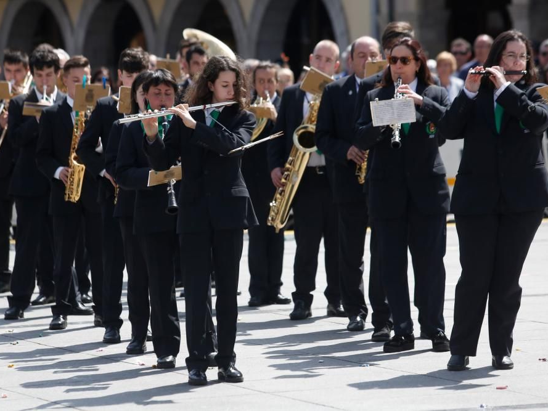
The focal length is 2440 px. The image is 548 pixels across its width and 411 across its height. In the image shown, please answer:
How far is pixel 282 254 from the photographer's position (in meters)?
20.9

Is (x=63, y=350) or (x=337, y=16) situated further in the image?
(x=337, y=16)

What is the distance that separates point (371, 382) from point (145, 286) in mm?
2818

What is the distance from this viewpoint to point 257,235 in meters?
21.0

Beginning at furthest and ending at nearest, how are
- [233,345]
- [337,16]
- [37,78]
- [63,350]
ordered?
1. [337,16]
2. [37,78]
3. [63,350]
4. [233,345]

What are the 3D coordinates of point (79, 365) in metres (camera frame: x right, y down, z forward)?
(-1.22, 1.01, 15.38)

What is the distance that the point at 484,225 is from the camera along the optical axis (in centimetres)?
1420

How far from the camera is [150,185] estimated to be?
1443cm

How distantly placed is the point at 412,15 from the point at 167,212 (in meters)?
28.3

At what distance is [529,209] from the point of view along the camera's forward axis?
1399cm

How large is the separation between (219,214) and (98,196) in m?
3.80

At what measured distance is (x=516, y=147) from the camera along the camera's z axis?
14.1 m

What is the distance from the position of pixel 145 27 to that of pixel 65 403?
139ft

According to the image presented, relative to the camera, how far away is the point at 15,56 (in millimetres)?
22086

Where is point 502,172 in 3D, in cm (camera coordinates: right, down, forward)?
(132, -19, 1408)

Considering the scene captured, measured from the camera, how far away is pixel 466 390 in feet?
43.3

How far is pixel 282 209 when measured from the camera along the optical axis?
19.7 meters

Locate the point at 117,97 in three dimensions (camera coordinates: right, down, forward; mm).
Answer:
(-1123, -773, 17520)

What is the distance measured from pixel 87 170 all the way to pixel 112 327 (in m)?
1.53

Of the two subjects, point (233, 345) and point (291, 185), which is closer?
point (233, 345)

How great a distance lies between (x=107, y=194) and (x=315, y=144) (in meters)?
2.02

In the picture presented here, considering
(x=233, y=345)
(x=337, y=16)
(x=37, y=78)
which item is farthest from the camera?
(x=337, y=16)

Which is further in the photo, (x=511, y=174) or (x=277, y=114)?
(x=277, y=114)
